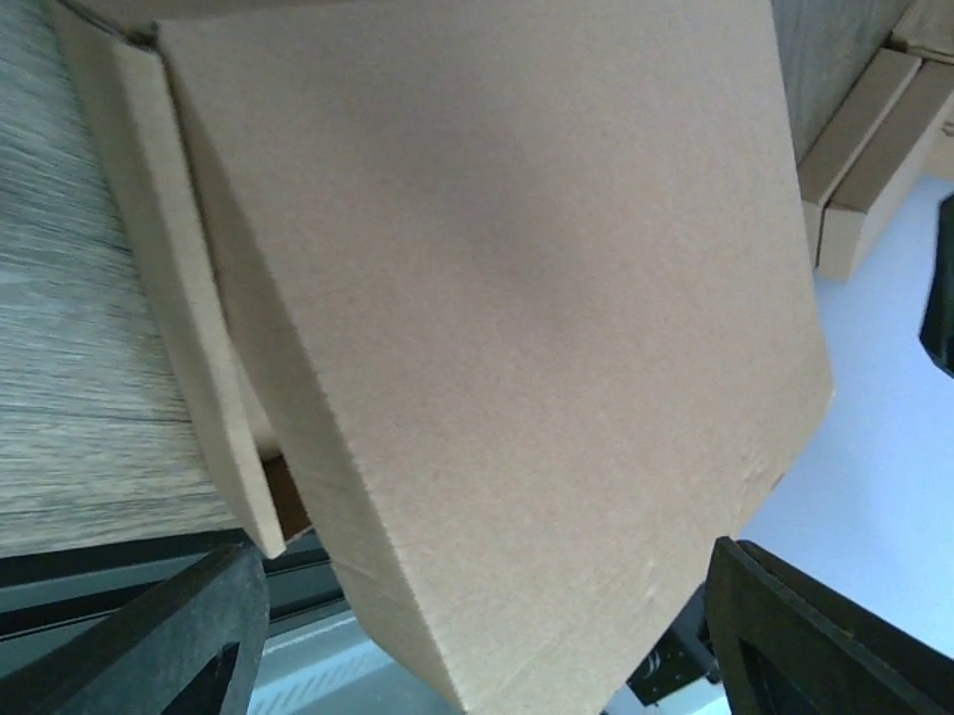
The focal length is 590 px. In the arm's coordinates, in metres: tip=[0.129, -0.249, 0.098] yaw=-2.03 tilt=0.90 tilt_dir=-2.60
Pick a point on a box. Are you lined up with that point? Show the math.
Box: at (488, 234)
Where the gripper would land, going straight down: (411, 505)
Gap right in the picture ≈ 0.042 m
Gap up in the picture ≈ 0.024 m
Picture right, in the arm's axes = (cos(yaw), sin(yaw)) = (cos(-2.03), sin(-2.03)) = (-0.443, -0.896)
Picture up, in the arm's axes = (-sin(yaw), cos(yaw)) = (0.896, -0.443)
Move = gap right × picture right + gap up × picture up = 0.042 × (-0.443, -0.896) + 0.024 × (0.896, -0.443) = (0.003, -0.048) m
Target = tip + move = (0.129, -0.249) + (0.003, -0.048) = (0.132, -0.297) m
Distance to move = √(0.003² + (-0.048)²) = 0.048 m
Lined up (within 0.02 m)? 0.048 ≥ 0.02, so no
